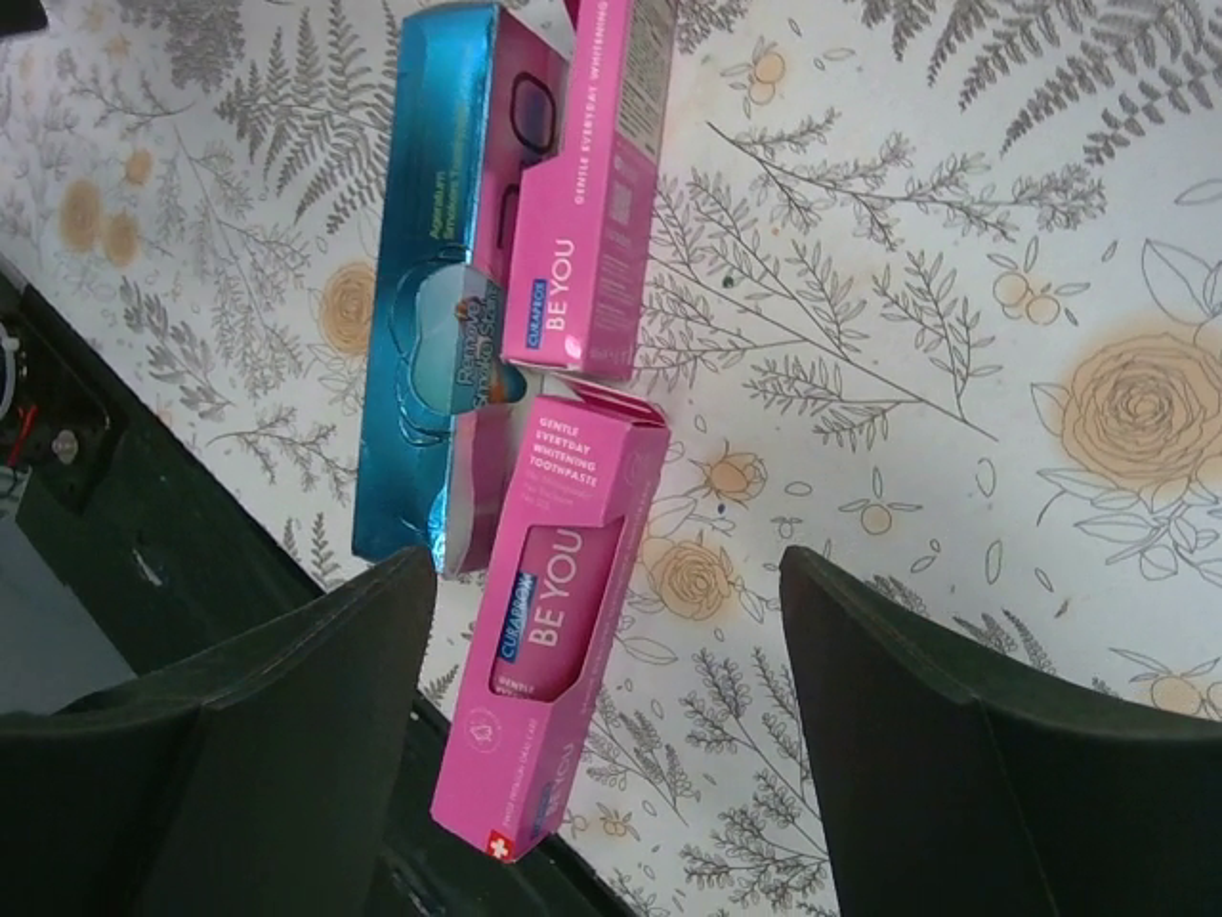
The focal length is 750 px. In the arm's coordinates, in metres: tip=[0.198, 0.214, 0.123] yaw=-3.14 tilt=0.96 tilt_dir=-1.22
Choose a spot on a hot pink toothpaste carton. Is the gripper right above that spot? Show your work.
Hot pink toothpaste carton: at (587, 472)
Spot straight below the gripper: (758, 527)
Error right in the picture ≈ -0.046 m
Error up in the picture ≈ 0.018 m
Picture right, in the arm's axes = (cos(yaw), sin(yaw)) = (cos(-3.14), sin(-3.14)) = (-1.000, -0.002)
Picture up, in the arm's axes = (-sin(yaw), cos(yaw)) = (0.002, -1.000)
Move = error right × picture right + error up × picture up = -0.046 × (-1.000, -0.002) + 0.018 × (0.002, -1.000) = (0.046, -0.018) m
New position = tip + move = (0.198, 0.214) + (0.046, -0.018) = (0.244, 0.196) m
Length of the move = √(0.046² + (-0.018)²) = 0.049 m
Lined up (within 0.02 m)? 0.049 ≥ 0.02, so no
